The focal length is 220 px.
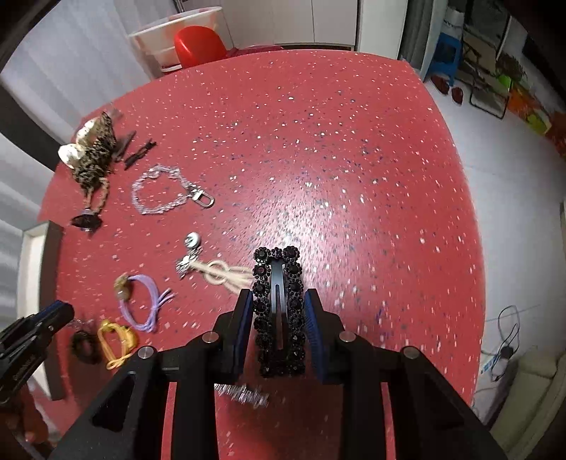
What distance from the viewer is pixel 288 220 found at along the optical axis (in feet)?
0.55

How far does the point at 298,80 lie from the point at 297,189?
16.8 cm

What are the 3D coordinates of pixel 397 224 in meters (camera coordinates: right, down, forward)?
(0.097, -0.013, 0.156)

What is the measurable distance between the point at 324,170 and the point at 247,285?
0.377ft

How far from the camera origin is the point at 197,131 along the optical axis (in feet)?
0.70

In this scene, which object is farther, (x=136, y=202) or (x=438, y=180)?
(x=136, y=202)

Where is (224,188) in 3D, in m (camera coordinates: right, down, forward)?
(-0.047, -0.046, 0.185)

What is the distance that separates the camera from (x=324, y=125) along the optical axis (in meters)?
0.19

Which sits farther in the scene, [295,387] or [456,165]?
[456,165]

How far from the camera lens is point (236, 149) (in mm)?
197

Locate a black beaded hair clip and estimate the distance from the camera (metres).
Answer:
[278,311], 0.115 metres

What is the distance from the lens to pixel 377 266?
0.15m

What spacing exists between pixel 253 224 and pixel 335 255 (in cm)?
6.9

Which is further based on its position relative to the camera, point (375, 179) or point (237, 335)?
point (375, 179)

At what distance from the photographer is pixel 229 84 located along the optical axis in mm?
236

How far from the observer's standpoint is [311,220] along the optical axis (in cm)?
16.6

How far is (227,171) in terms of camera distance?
0.623 ft

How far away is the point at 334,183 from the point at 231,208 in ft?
0.29
